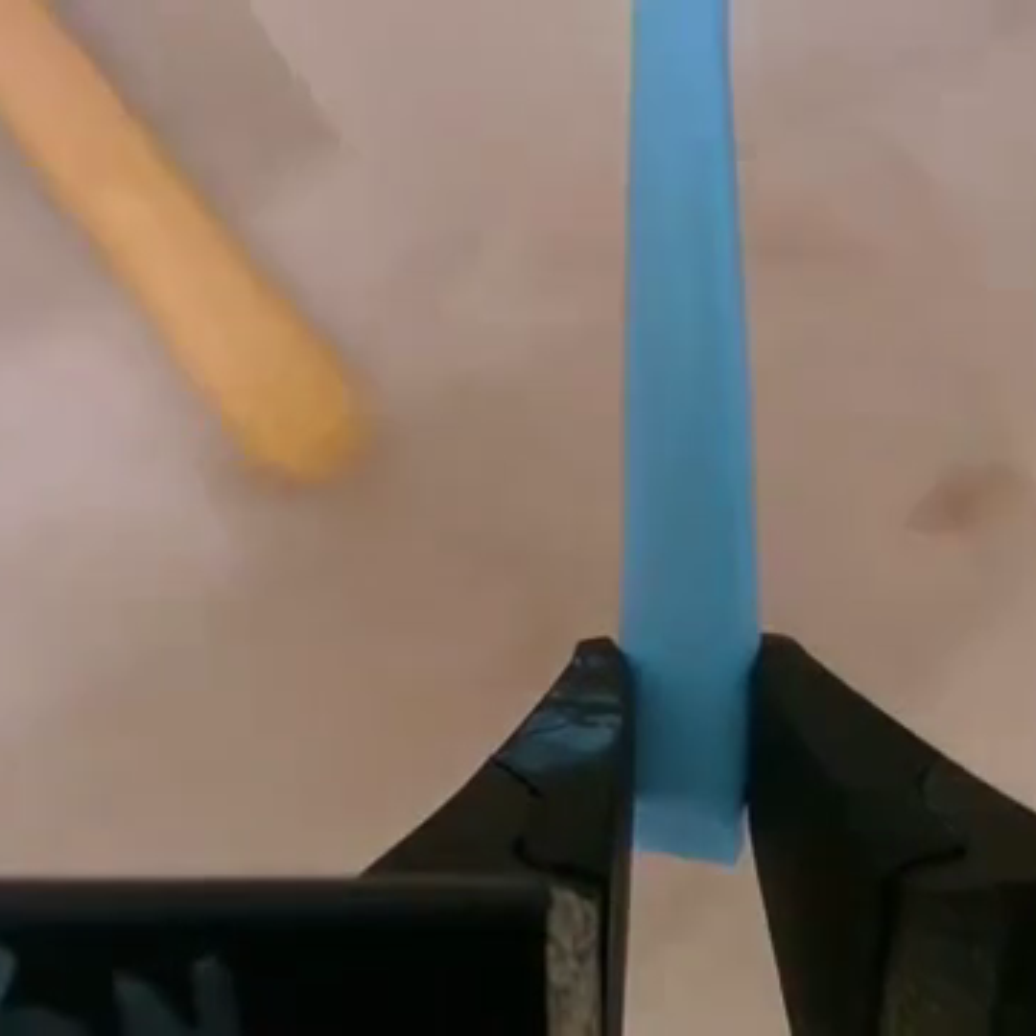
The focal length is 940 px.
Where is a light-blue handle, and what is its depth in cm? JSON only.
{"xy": [692, 528], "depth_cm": 9.7}
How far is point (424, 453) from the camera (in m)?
0.152
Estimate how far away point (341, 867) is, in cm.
15.3
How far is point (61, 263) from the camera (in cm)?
13.6
